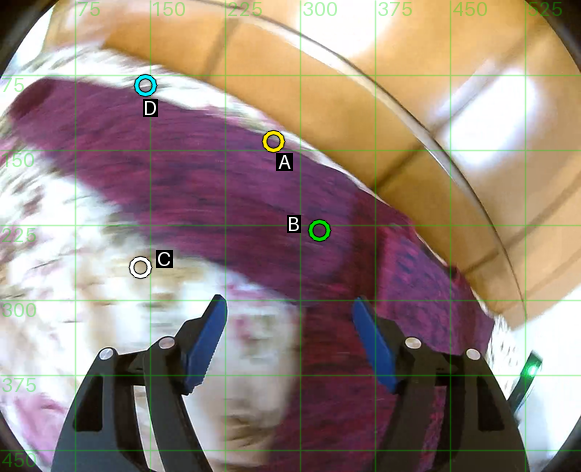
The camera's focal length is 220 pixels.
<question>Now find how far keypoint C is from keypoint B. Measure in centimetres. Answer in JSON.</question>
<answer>{"estimate_cm": 13.4}</answer>
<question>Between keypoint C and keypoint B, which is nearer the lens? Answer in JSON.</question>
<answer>{"estimate": "keypoint C"}</answer>
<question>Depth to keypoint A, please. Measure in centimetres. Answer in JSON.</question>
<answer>{"estimate_cm": 21.1}</answer>
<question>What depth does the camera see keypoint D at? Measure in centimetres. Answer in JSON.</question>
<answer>{"estimate_cm": 19.2}</answer>
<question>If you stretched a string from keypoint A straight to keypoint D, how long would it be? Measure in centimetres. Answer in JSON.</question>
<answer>{"estimate_cm": 20.3}</answer>
